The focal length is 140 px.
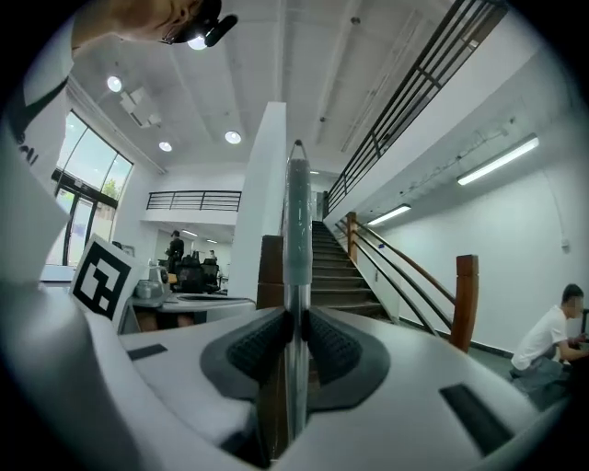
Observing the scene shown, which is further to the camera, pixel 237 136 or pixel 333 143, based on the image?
pixel 333 143

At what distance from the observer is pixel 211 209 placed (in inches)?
184.79

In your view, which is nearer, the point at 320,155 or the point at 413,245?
the point at 413,245

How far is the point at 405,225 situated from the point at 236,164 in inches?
249.21

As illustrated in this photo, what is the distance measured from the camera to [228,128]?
407.9 centimetres

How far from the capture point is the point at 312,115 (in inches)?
155.53

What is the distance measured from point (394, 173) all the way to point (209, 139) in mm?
6522

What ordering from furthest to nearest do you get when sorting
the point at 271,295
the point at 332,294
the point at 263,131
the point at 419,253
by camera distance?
the point at 419,253 > the point at 332,294 > the point at 263,131 > the point at 271,295

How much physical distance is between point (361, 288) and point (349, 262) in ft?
2.113

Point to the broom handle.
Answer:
(296, 240)

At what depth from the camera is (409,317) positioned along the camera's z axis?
2.320 m

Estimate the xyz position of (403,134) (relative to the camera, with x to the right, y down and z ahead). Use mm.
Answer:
(1349, -1327, 1268)

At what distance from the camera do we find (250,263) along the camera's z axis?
427mm

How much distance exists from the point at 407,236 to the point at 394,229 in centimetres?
49.1

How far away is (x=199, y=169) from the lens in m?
4.962

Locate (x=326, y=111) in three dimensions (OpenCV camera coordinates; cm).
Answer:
(97.7, -434.1, 372.9)

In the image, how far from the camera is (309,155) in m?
5.408

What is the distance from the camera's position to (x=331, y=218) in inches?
163.19
